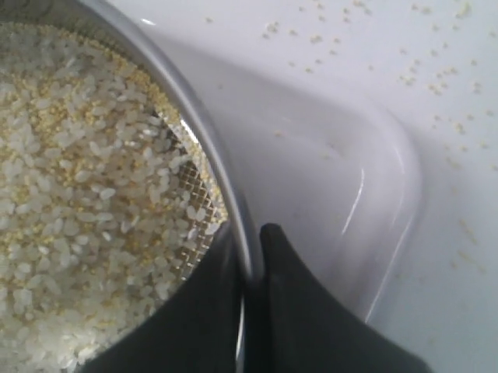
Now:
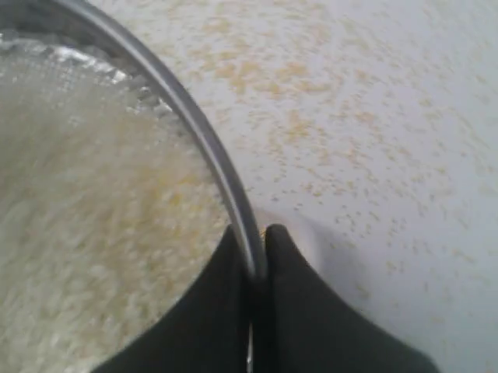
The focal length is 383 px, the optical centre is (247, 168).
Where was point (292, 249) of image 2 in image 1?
on the gripper
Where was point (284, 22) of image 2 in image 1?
out of view
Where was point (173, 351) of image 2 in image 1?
on the gripper
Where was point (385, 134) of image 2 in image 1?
out of view
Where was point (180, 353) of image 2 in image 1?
on the gripper
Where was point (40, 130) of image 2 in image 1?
out of view
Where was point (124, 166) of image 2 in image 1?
out of view
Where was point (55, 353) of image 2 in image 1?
out of view
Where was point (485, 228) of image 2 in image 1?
out of view
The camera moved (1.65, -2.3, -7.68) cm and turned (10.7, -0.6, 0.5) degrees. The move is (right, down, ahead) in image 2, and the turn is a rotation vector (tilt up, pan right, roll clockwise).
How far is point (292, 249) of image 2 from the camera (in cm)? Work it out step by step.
Match in image 1: it moves with the camera, so can't triangulate
Depth by eye ≈ 11.0 cm
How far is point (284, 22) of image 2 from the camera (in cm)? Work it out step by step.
Match in image 1: out of view, so can't triangulate
Depth by eye ≈ 24.8 cm
